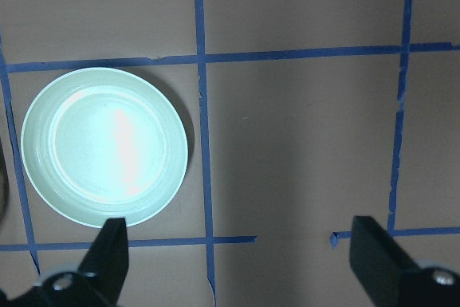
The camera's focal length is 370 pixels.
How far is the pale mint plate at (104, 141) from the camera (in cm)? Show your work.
Actual size ≈ 19.8 cm
Opposite edges: (22, 151), (186, 142)
Size in pixels = √((186 − 22)² + (151 − 142)²) = 164 px
Distance = focal length × actual size / size in pixels = 370 × 19.8 / 164 = 44.7 cm
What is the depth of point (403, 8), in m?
0.427
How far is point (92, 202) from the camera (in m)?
0.471
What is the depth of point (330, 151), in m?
0.466
